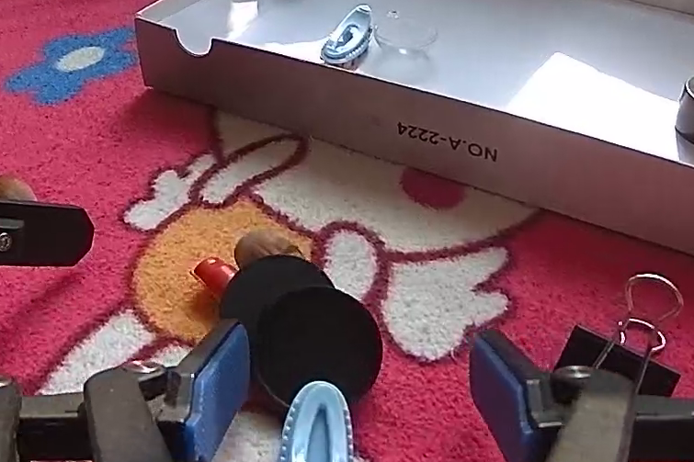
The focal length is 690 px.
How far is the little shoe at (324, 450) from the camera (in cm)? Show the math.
Actual size: about 1.7 cm
Opposite edges: (278, 446), (353, 453)
Size in pixels = sqrt((353 - 278)^2 + (453 - 446)^2) = 75 px
Distance from the camera = focal length * actual size / size in pixels = 690 * 1.7 / 75 = 15.6 cm
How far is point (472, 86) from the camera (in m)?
0.298
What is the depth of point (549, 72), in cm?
30.9
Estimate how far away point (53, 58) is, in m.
0.327
